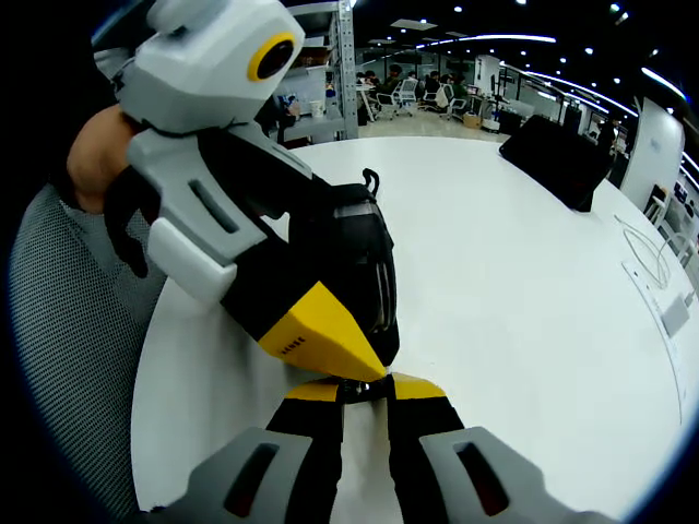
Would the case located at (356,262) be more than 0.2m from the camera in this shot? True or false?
False
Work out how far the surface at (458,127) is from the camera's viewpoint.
Around 3.410m
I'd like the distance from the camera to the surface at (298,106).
Around 0.862m
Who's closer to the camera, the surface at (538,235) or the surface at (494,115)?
The surface at (538,235)
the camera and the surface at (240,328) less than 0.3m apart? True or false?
True
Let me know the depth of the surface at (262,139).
Around 0.126m
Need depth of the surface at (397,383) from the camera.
Around 0.091m
